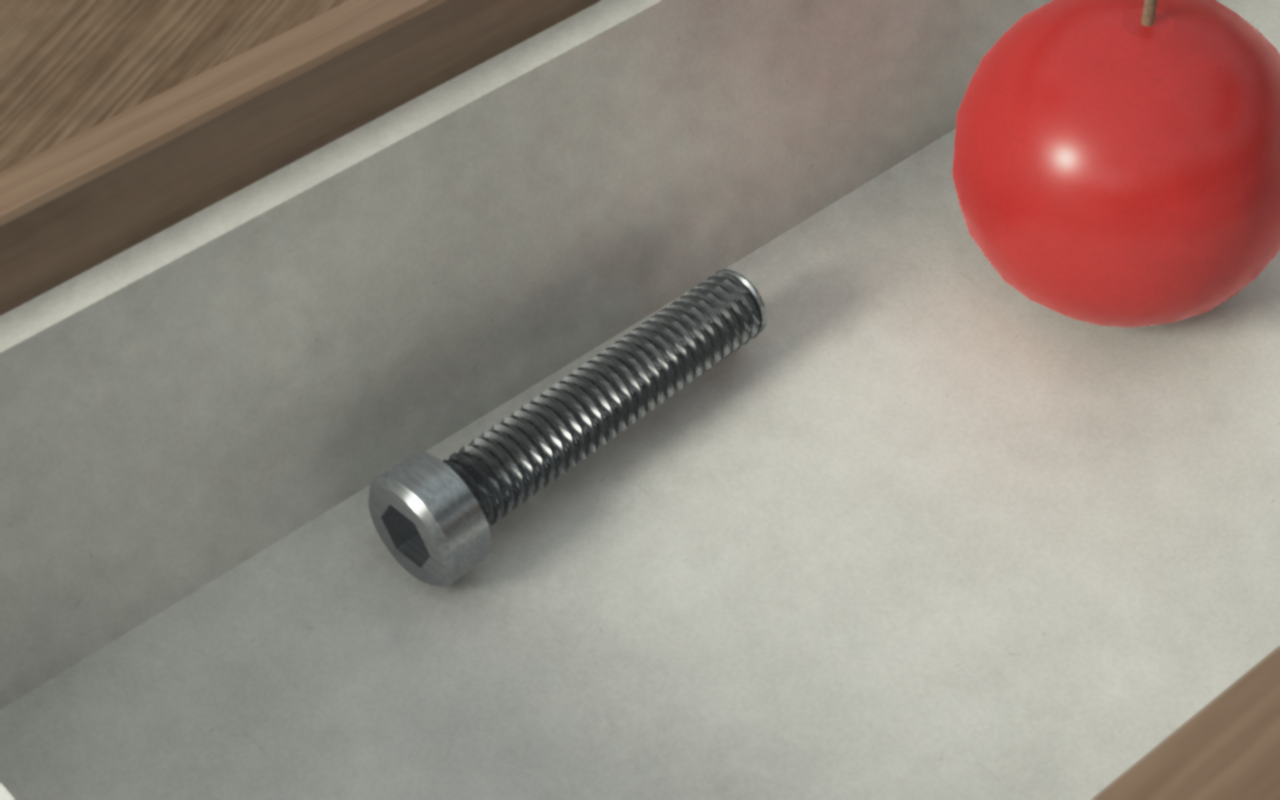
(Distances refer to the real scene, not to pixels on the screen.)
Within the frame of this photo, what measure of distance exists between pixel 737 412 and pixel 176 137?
0.456ft

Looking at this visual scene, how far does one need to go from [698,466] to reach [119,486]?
0.384 feet

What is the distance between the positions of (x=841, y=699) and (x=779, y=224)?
0.131 meters

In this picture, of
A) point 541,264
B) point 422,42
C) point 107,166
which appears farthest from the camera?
point 541,264

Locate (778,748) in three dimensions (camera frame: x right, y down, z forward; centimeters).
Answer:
(2.5, 6.3, 44.1)

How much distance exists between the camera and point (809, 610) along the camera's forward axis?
46.5 cm

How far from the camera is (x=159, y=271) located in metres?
0.421

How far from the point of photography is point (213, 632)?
1.525ft

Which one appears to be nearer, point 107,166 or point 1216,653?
point 107,166

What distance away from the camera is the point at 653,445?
0.497 meters

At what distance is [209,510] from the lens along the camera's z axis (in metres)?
0.463

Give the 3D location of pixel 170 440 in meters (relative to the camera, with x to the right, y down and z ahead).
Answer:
(-0.085, 0.007, 0.445)

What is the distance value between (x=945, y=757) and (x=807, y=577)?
0.049 meters

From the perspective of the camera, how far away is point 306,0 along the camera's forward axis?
9.588 feet

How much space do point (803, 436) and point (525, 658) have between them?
0.079 meters

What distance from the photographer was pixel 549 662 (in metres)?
0.457

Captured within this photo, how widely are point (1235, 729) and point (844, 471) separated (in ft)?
0.641

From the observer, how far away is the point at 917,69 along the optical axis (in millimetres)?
545

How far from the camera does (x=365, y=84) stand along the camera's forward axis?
0.442 meters

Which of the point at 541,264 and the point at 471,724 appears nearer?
the point at 471,724

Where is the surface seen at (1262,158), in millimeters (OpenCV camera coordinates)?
(121, -47, 477)

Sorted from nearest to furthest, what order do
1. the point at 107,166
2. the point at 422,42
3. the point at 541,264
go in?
the point at 107,166 → the point at 422,42 → the point at 541,264
